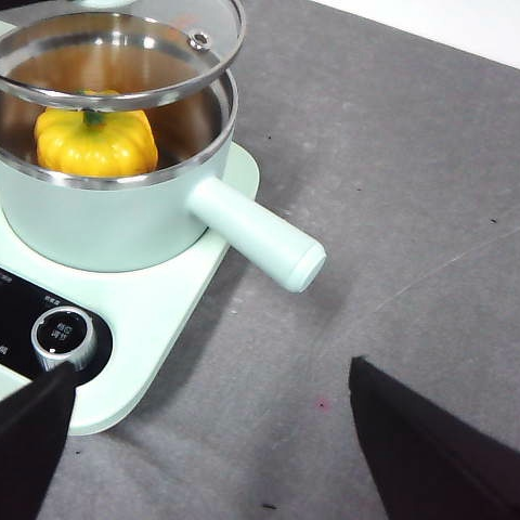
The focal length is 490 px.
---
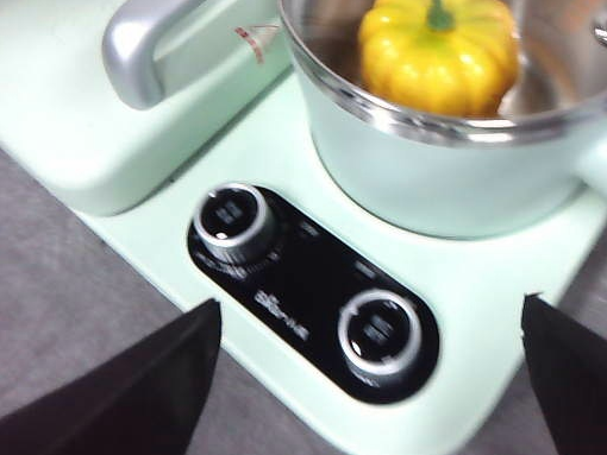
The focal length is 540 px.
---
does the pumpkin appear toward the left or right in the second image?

right

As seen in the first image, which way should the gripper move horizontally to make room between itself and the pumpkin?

right

